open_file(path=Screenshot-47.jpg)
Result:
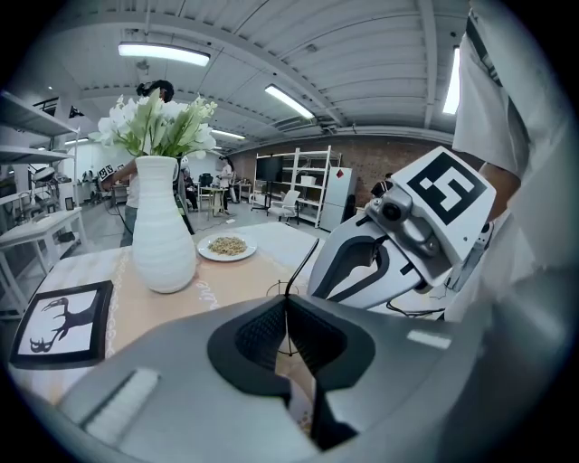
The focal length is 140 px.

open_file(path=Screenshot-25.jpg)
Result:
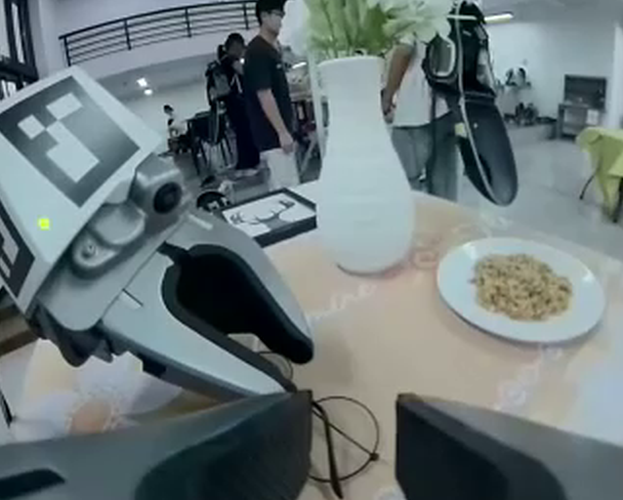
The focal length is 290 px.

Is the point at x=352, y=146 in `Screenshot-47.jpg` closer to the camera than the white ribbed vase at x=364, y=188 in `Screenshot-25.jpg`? nope
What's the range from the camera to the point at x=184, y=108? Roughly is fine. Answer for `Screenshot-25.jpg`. 17 ft
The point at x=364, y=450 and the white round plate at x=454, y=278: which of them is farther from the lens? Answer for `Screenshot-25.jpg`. the white round plate at x=454, y=278
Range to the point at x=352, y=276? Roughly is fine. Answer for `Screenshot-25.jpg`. 1 ft
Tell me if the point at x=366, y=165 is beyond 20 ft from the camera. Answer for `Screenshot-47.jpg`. nope
